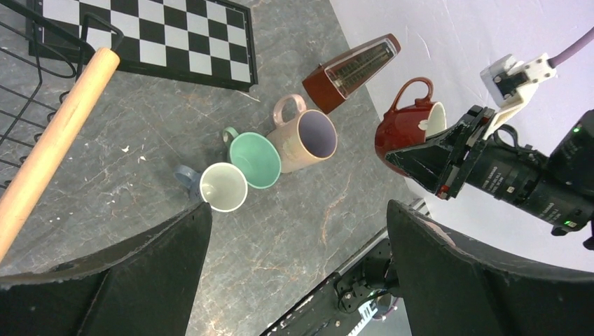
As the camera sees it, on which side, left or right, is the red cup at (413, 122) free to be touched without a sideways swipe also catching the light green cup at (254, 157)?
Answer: right
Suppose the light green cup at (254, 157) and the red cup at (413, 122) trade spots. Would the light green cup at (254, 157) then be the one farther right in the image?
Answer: yes
